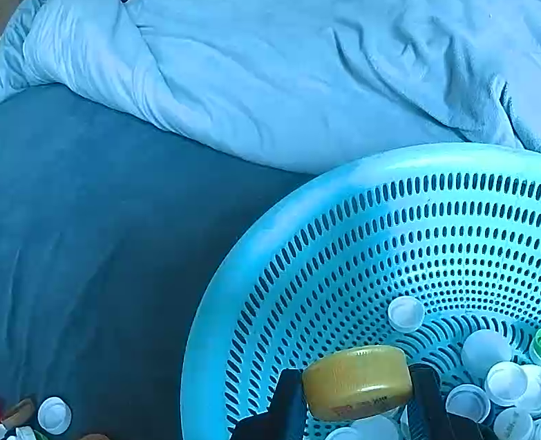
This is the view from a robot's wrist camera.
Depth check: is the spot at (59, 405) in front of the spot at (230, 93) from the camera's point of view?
yes
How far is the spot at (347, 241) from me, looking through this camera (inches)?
I'd say 12.6 inches.
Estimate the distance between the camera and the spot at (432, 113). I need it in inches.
Its depth is about 17.4 inches.
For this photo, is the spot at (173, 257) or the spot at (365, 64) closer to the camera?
It's the spot at (173, 257).
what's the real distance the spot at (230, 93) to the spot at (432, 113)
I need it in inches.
Approximately 10.4 inches.
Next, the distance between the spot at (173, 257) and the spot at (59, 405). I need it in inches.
About 7.4 inches, straight-line.
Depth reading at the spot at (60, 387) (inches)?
It's about 13.4 inches away.
